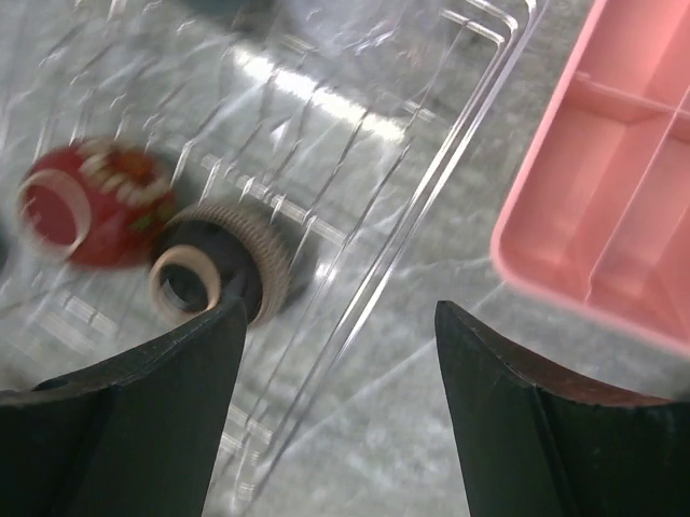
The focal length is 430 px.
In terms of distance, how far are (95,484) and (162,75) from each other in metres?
0.371

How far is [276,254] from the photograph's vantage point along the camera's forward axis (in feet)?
1.046

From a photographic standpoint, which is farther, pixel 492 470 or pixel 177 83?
pixel 177 83

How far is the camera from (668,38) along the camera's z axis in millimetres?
270

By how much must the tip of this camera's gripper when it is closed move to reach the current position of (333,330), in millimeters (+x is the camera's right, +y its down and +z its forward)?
(-12, 46, 221)

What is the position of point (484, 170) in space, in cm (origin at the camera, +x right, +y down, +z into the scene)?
(9.8, -6.4, 31.5)

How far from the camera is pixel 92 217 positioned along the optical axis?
29.9 centimetres

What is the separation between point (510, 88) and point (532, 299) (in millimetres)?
157

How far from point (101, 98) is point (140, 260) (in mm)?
159

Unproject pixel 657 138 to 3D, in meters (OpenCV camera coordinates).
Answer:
(0.169, -0.065, 0.233)

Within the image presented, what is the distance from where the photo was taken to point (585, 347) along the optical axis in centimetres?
32.3

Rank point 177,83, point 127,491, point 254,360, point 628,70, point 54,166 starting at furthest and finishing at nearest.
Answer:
point 254,360, point 177,83, point 54,166, point 628,70, point 127,491

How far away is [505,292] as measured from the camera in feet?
1.081

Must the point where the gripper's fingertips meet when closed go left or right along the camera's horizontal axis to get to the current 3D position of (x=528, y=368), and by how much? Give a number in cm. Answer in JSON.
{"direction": "right", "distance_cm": 4.1}

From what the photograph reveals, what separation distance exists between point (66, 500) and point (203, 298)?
0.235m

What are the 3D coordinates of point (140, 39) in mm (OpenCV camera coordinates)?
(-182, -186, 359)

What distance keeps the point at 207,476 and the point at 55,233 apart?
27.3 centimetres

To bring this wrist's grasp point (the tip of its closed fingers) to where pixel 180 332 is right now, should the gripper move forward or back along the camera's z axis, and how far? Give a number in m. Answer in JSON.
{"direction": "back", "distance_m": 0.040}

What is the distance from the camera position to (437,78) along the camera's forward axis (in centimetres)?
31.0

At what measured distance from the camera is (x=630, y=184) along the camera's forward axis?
0.247 m

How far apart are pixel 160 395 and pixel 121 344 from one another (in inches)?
15.88

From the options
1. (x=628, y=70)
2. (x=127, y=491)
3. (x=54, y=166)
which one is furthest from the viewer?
(x=54, y=166)

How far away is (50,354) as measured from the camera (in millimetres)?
459

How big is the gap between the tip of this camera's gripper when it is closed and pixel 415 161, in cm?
20.6

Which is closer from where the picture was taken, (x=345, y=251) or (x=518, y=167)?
(x=518, y=167)

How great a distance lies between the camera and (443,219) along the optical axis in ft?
1.081

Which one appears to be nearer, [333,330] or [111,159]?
[111,159]
